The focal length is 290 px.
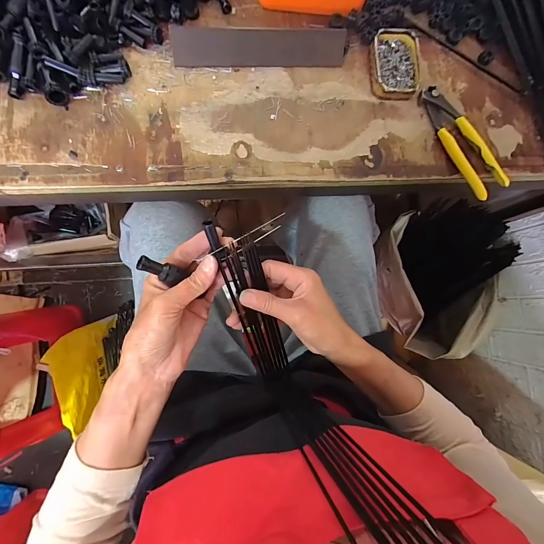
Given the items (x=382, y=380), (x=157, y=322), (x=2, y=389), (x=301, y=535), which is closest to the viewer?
(x=301, y=535)

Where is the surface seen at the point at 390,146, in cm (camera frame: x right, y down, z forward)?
(15.7, -16.6, 38.0)

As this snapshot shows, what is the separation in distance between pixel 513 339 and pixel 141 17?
90.7cm

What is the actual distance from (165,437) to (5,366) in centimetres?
92.0

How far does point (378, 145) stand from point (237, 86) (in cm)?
19.9

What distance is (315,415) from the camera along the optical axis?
11.34 inches

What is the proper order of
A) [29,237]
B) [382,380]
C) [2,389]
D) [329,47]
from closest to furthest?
[382,380]
[329,47]
[29,237]
[2,389]

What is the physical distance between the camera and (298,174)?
1.184 ft

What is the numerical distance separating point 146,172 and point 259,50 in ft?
0.70

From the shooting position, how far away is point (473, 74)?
1.323 ft

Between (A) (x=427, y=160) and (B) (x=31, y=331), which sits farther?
(B) (x=31, y=331)

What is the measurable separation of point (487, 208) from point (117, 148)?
0.75 m

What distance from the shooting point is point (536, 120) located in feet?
1.29

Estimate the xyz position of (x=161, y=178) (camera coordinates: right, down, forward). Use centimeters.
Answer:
(-13.1, -11.1, 34.1)

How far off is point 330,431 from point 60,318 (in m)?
1.02

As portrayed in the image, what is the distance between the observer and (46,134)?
33.5 cm

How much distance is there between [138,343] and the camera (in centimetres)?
23.9

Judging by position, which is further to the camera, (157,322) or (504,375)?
(504,375)

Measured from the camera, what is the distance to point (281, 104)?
372 mm

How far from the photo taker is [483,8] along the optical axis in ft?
1.30

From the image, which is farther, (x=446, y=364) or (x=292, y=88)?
(x=446, y=364)

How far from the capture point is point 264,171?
0.36 meters

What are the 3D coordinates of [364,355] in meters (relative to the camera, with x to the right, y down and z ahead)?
(0.096, 0.086, 0.296)
